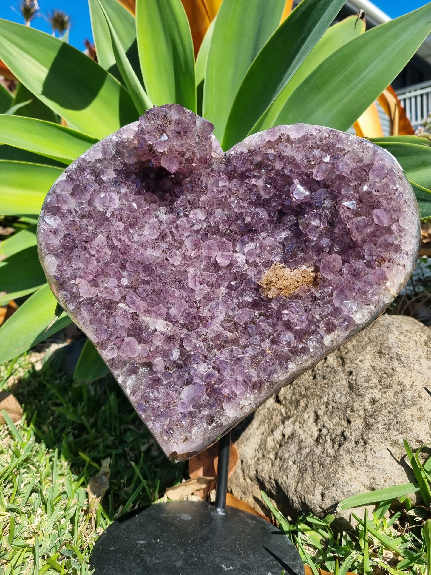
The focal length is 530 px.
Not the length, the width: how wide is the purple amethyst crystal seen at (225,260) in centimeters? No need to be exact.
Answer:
23
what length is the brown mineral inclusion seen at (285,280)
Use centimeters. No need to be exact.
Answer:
4
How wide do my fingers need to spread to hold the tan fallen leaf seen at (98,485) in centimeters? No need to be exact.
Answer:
2
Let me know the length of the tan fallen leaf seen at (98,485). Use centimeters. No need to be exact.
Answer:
5
